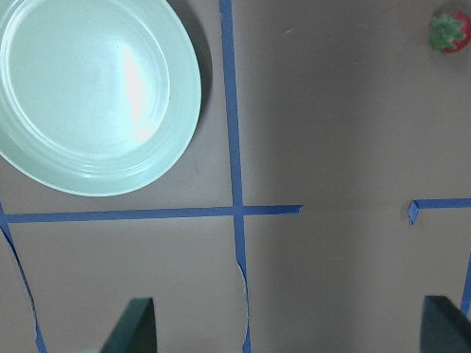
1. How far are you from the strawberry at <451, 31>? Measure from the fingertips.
approximately 0.276 meters
